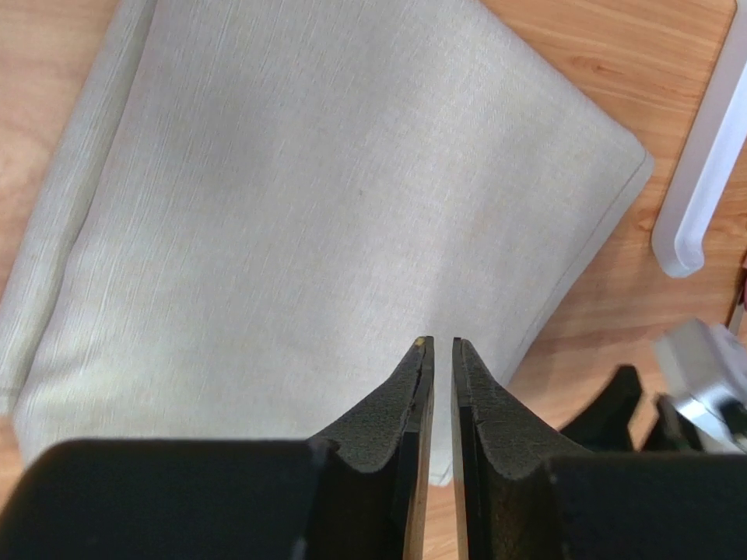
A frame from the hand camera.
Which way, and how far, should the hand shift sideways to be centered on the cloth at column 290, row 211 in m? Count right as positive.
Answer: -0.067
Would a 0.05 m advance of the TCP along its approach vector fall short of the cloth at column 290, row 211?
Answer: Yep.
